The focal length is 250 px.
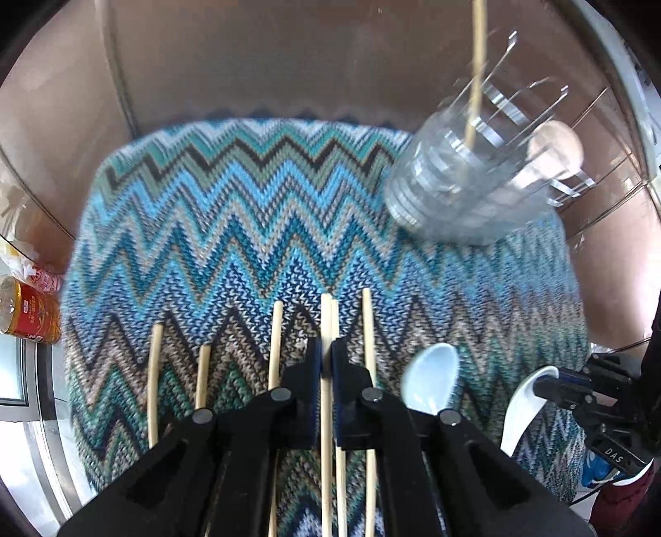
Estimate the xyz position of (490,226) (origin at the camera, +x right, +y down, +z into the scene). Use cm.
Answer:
(12.9, -4.1, 16.7)

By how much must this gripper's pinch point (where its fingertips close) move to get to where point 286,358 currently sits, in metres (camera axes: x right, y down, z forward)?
(-0.024, 0.013, 0.013)

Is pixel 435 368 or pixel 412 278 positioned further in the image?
pixel 412 278

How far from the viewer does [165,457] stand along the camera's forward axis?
0.046 meters

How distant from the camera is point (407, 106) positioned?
0.215m

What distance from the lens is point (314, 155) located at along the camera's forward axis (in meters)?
0.203

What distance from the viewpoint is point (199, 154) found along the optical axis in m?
0.180

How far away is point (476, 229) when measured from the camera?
0.170 metres

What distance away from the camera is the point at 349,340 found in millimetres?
155

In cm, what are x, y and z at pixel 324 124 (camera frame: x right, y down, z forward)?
(-0.3, -15.4, 22.2)

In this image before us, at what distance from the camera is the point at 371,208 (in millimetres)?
195

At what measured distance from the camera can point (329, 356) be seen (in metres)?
0.120

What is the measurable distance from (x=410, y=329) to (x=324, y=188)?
12.4 centimetres

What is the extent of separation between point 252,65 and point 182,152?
0.099 m

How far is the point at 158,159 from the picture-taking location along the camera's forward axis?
0.170 meters

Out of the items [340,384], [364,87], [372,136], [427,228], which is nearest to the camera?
[340,384]

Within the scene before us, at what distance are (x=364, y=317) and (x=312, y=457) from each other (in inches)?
3.79

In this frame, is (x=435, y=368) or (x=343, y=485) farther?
(x=435, y=368)

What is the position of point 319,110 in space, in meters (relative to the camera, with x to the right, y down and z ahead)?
(-0.008, -0.170, 0.216)

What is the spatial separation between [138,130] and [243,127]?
0.412 ft

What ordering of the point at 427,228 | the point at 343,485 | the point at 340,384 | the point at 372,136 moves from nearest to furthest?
the point at 340,384, the point at 343,485, the point at 427,228, the point at 372,136

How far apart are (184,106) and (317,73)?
13.3 centimetres

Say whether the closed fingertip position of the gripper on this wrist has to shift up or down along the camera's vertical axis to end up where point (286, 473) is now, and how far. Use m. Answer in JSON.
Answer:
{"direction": "down", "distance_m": 0.083}

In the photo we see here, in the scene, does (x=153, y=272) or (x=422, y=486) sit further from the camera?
(x=153, y=272)

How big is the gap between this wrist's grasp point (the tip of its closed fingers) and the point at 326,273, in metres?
0.053

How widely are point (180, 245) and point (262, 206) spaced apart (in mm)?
65

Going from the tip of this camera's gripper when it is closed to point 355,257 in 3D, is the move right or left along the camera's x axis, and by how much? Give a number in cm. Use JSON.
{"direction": "right", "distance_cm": 2.0}
